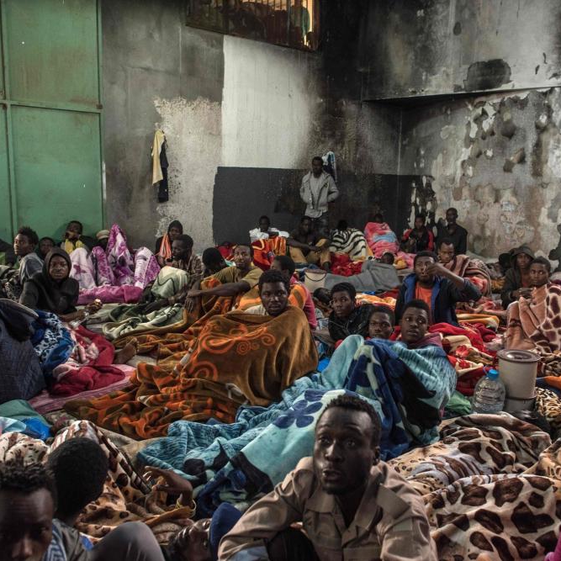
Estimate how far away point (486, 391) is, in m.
3.449
